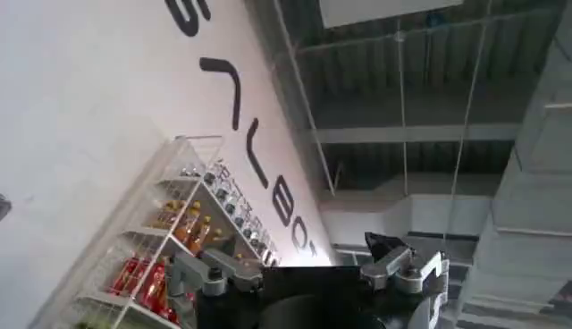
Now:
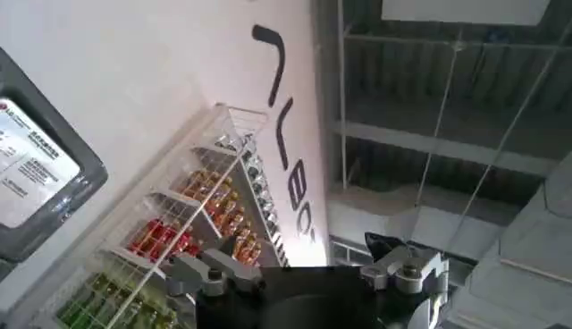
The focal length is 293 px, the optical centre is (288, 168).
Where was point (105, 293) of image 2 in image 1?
out of view
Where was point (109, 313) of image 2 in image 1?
out of view
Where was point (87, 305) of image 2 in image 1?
out of view
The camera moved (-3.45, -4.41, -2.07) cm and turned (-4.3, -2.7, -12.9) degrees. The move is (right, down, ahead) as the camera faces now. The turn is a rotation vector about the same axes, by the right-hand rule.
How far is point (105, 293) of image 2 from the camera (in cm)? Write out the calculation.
In image 1: out of view, so can't triangulate
Estimated depth ≈ 79.9 cm
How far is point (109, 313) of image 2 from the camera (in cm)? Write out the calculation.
In image 1: out of view, so can't triangulate
Estimated depth ≈ 76.8 cm
